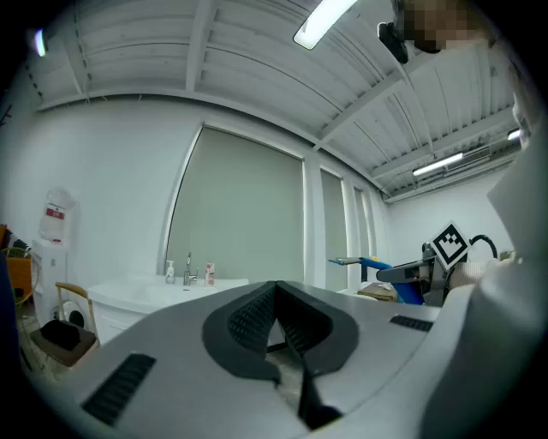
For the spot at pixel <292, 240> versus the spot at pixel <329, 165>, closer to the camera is the spot at pixel <292, 240>.
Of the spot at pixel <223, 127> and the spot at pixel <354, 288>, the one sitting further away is the spot at pixel <354, 288>.
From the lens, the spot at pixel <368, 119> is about 1.40m away.
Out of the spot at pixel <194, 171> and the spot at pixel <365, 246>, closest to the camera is the spot at pixel <194, 171>.
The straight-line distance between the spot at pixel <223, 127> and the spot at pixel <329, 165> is 1.75m.
